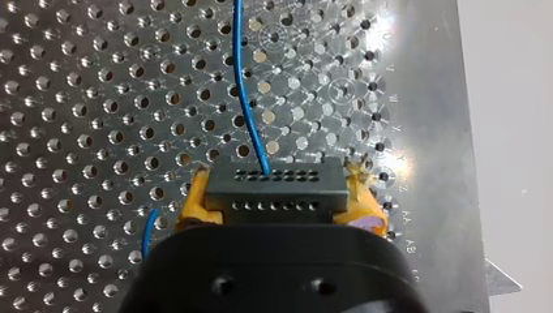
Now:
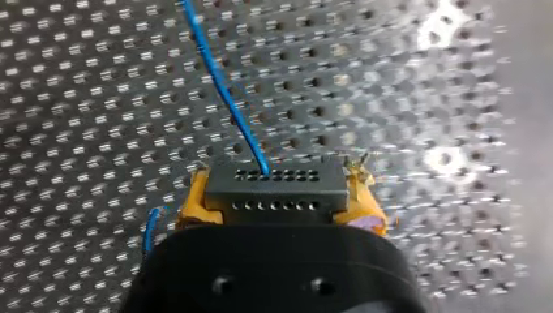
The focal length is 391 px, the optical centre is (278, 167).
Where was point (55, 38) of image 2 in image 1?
out of view
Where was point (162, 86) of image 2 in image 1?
[37, 103]
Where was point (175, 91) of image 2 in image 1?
[52, 108]
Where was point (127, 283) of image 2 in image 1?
out of view
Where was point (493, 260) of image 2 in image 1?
hidden
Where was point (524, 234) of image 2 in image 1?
[419, 237]
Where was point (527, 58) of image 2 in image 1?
[411, 65]
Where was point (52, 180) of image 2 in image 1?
out of view
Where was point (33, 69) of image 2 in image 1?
out of view
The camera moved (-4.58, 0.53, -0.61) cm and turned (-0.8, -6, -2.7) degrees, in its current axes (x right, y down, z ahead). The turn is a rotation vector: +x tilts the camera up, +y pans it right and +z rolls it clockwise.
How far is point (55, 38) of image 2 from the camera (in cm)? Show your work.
In image 1: out of view, so can't triangulate
Depth by eye ≈ 28.4 cm
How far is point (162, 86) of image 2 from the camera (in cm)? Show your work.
In image 1: (37, 103)
Lens distortion: small
With the camera's turn undone = (37, 103) rotated by (0.8, 6, 2.7) degrees = (93, 91)
Parallax in x = 93 - 162 = -69 px
Pixels from centre = 93 - 278 = -185 px
Depth = (focal length · move right - pixels from centre · move ahead) / parallax = (391 · (-4.58) - (-185) · (-0.61)) / (-69) = (-1790.78 - 112.85) / (-69) = -1903.63 / (-69) = 27.6 cm
